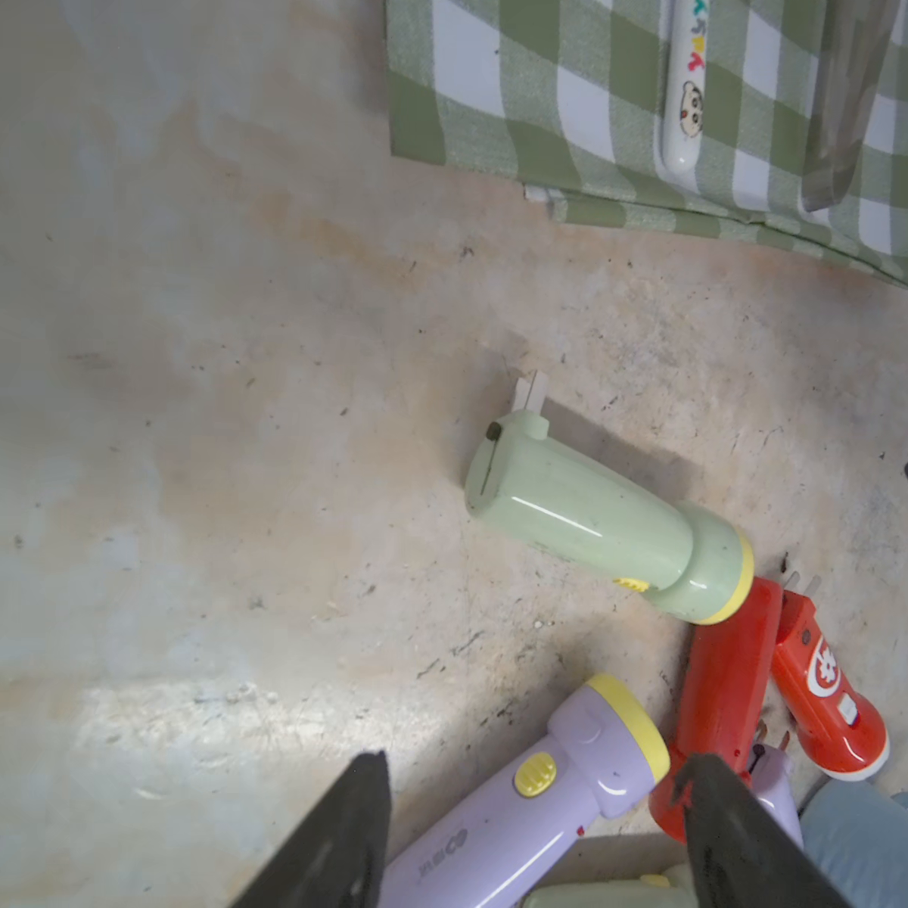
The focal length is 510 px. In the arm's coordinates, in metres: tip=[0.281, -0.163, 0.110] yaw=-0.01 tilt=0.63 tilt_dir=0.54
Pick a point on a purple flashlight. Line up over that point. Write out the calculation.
Purple flashlight: pixel (510, 818)
Going straight down, the gripper lands at: (377, 599)
Offset right in the image: about 0.038 m
Offset up in the image: about -0.079 m
Image right, in the arm's axes = (cos(yaw), sin(yaw)) = (cos(-0.01), sin(-0.01)) = (1.000, -0.010)
Image up, in the arm's axes = (-sin(yaw), cos(yaw)) = (0.010, 1.000)
Move = offset right * image right + offset up * image up = 0.038 * (1.000, -0.010) + (-0.079) * (0.010, 1.000) = (0.037, -0.079) m
Goal = tip + move = (0.281, -0.163) + (0.037, -0.079) = (0.318, -0.242) m
Distance to move = sqrt(0.037^2 + (-0.079)^2) = 0.087 m
Lined up already (within 0.02 m)? 0.087 >= 0.02, so no
